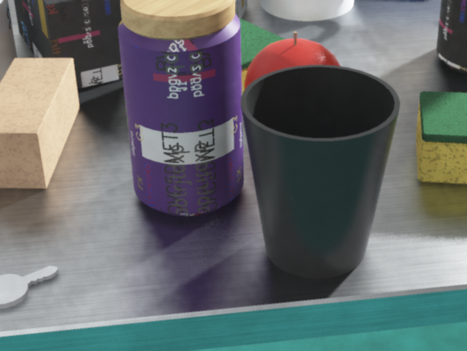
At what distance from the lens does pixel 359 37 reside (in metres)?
0.842

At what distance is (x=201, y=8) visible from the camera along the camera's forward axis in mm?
548

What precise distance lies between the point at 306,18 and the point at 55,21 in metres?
0.252

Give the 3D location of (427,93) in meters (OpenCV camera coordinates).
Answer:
(0.139, -0.058, 0.669)

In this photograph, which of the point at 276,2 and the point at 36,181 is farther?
the point at 276,2

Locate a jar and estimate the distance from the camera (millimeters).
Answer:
[183, 102], 565 millimeters

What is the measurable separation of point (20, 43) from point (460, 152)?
425mm

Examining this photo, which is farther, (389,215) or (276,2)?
(276,2)

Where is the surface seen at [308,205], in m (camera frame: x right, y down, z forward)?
(0.042, 0.017, 0.523)

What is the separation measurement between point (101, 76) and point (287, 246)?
0.960 ft

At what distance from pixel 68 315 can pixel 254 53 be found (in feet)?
0.987

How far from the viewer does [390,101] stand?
1.762ft

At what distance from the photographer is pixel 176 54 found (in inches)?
21.55

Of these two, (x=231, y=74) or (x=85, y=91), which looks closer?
(x=231, y=74)

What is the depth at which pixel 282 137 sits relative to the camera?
49.9cm

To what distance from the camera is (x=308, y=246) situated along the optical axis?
1.786 ft

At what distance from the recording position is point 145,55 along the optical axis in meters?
0.553

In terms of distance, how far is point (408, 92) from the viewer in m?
0.753

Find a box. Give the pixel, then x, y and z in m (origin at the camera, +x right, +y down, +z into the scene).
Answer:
(35,119), at (-0.136, -0.038, 0.641)
